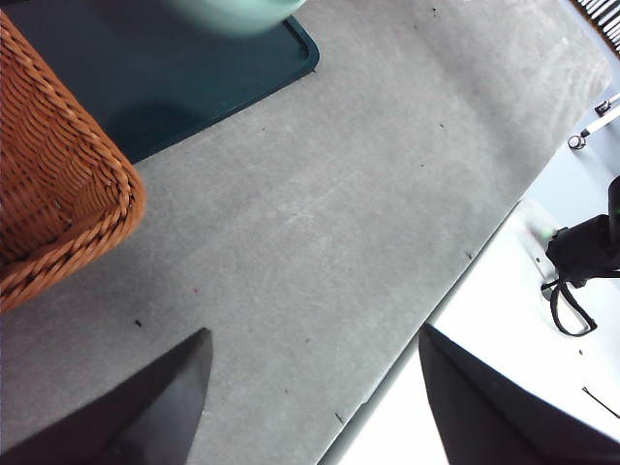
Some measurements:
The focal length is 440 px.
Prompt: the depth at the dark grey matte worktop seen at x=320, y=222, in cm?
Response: Depth: 38.6cm.

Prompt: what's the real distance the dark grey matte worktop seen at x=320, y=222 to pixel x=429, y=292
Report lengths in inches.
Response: Approximately 4.9in.

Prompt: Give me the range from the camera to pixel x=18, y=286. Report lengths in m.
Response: Looks like 0.214m.

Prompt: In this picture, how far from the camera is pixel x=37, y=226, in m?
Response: 0.277m.

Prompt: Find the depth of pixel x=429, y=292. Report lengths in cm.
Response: I'd estimate 41.3cm.

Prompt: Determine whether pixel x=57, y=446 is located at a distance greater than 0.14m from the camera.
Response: No.

